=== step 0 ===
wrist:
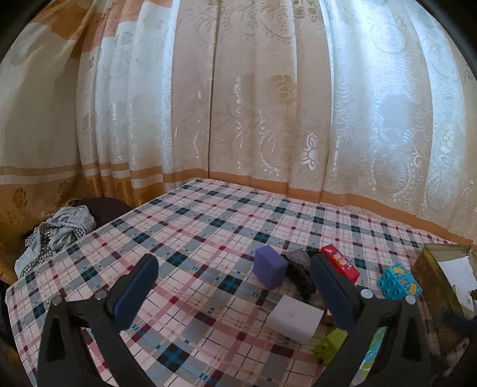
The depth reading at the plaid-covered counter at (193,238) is 28 centimetres.
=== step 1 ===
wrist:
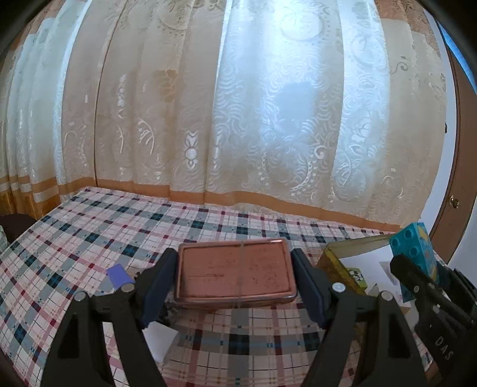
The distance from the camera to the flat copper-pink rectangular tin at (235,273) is 10 centimetres.
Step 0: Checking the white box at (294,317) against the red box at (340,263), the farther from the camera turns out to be the red box.
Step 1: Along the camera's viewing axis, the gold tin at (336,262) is 21 centimetres out.
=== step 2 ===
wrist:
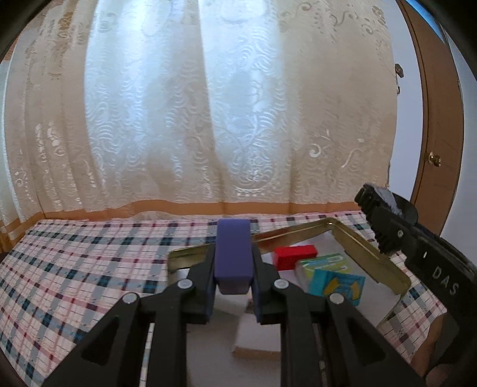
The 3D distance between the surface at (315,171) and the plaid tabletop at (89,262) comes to 49 centimetres.
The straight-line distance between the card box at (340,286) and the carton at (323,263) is 6 centimetres.
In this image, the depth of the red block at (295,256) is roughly 24 centimetres.
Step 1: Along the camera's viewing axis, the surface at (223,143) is 35 centimetres out.
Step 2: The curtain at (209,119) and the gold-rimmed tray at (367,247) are 35 centimetres apart.
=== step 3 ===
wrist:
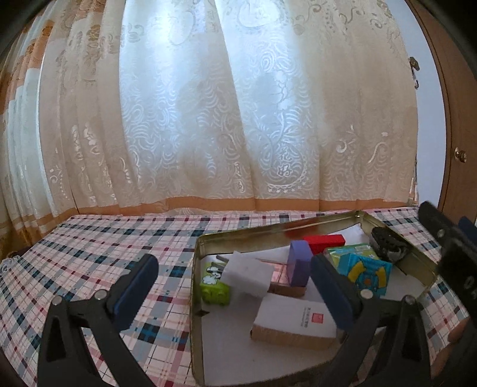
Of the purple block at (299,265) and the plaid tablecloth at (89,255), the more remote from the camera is the plaid tablecloth.
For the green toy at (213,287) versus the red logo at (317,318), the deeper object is the green toy.
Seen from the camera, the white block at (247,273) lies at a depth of 17 centimetres.
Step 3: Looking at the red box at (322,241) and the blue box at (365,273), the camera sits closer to the blue box.
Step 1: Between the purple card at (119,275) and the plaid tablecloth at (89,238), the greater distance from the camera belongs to the plaid tablecloth.
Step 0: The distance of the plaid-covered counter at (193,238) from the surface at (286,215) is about 19 centimetres.
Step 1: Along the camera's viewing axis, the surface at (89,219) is 28 centimetres out.
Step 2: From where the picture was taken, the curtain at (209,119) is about 30 centimetres away.
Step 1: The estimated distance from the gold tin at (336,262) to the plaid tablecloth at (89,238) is 39 centimetres.
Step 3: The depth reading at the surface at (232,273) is 17 centimetres.
